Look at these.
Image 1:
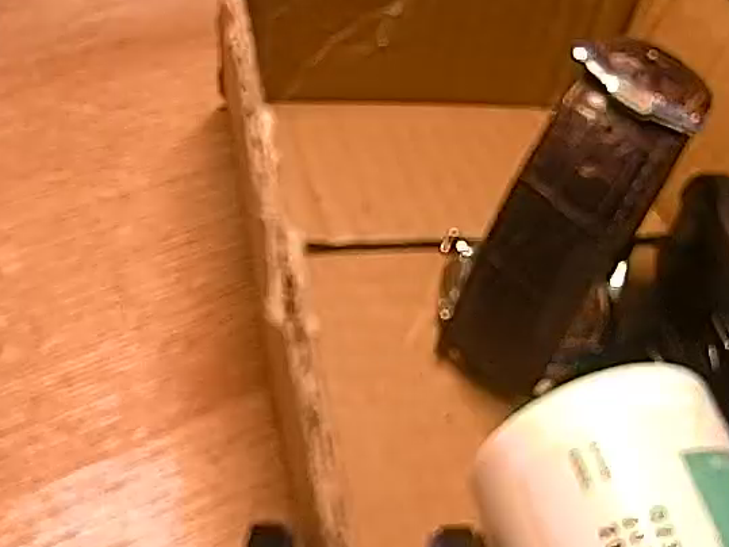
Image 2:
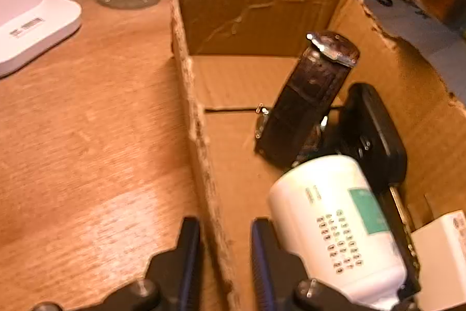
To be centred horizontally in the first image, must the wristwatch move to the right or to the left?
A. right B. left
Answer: B
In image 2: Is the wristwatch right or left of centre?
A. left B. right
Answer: B
